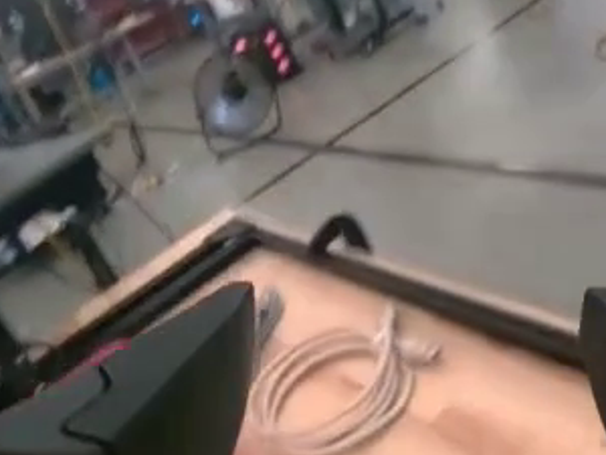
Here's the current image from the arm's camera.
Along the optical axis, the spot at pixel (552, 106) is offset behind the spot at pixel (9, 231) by 190 cm.
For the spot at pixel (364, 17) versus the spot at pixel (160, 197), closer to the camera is the spot at pixel (160, 197).
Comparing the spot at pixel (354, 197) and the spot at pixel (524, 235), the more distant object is the spot at pixel (354, 197).
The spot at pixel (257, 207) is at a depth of 353 cm.
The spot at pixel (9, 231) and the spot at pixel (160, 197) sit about 323 cm from each other.
